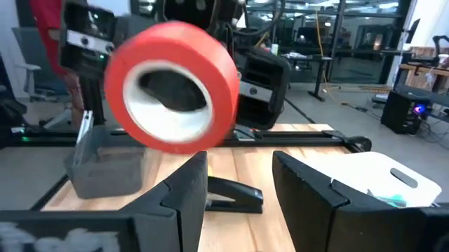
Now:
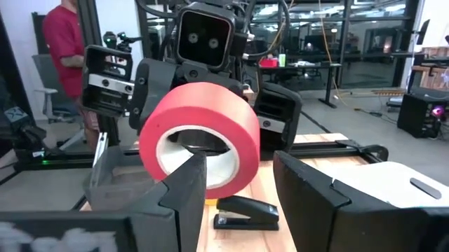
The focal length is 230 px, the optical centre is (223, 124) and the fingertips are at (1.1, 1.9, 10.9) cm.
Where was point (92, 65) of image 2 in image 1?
[71, 22]
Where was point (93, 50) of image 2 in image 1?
[72, 6]
